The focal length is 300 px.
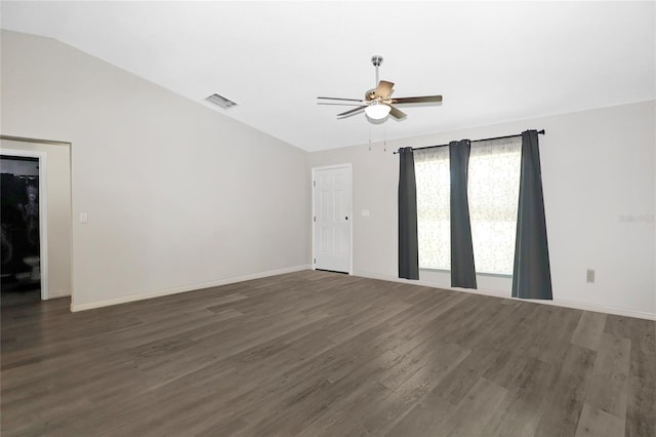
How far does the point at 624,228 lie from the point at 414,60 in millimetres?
3242

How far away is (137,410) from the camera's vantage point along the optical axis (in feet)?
6.09

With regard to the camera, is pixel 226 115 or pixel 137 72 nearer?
pixel 137 72

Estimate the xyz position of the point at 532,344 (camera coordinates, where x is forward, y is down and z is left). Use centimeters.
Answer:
(280, 119, -194)

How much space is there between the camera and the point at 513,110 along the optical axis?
157 inches

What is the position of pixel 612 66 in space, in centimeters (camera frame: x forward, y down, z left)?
(297, -153, -286)

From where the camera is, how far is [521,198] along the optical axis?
411cm

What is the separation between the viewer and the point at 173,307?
3.92 metres

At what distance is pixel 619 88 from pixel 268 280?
553cm

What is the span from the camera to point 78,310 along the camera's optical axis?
374 centimetres

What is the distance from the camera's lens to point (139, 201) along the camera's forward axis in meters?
4.23

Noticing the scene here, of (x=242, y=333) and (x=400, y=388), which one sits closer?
(x=400, y=388)

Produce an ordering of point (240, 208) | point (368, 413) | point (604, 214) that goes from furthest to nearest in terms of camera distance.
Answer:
point (240, 208)
point (604, 214)
point (368, 413)

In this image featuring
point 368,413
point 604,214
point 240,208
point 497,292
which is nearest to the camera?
point 368,413

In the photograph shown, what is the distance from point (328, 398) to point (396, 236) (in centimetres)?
373

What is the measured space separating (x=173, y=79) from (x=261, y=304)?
11.2 feet

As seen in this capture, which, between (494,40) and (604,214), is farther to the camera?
(604,214)

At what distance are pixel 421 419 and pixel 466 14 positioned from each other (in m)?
3.09

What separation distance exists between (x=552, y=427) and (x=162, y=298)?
14.9 ft

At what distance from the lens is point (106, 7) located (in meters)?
2.95

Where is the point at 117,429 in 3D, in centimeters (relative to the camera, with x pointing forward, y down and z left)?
(169, 120, 120)

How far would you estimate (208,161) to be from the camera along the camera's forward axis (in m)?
4.95

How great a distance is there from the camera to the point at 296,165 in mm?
6453
